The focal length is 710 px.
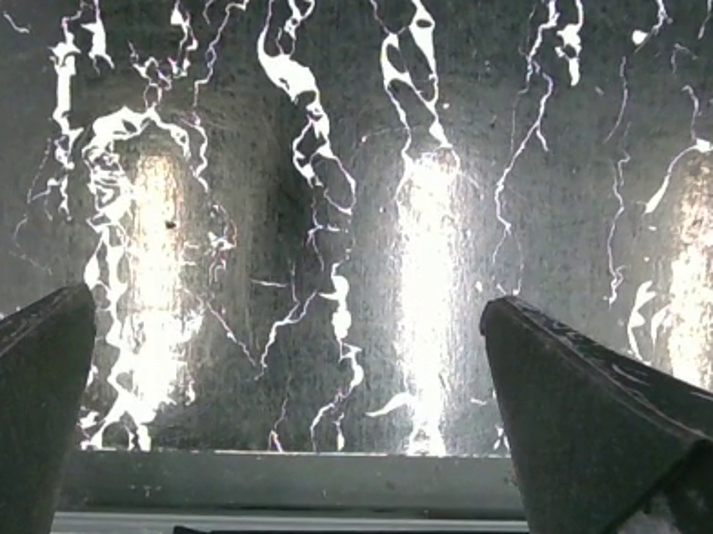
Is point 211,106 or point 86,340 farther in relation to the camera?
point 211,106

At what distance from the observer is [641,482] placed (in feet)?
0.303

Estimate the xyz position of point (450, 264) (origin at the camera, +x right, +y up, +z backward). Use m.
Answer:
(0.042, 0.002, -0.329)

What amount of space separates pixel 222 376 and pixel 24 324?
220mm

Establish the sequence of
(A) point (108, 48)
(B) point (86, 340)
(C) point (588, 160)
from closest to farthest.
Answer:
(B) point (86, 340) → (A) point (108, 48) → (C) point (588, 160)

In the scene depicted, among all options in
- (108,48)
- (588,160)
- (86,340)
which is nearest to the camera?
(86,340)

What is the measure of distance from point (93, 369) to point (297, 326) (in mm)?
96

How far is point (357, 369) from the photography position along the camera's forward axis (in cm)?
33.3

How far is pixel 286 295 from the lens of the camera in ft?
1.066

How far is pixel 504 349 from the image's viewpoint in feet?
0.473

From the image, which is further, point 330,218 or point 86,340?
point 330,218

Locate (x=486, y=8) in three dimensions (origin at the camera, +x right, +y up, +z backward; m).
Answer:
(0.058, 0.115, -0.313)

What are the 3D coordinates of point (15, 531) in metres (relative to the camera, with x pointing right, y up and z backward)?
(-0.051, -0.040, -0.104)

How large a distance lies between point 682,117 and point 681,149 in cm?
1.5

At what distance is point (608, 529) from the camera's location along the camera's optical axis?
3.97 inches

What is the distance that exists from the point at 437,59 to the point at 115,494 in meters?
0.258

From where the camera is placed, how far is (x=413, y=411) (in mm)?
338

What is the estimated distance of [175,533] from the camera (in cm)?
34.1

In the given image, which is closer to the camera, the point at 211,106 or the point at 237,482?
the point at 211,106

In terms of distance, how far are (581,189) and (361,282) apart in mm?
109

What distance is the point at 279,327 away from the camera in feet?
1.073

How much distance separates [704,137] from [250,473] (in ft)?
0.862

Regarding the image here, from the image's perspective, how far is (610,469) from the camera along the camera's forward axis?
0.101 m
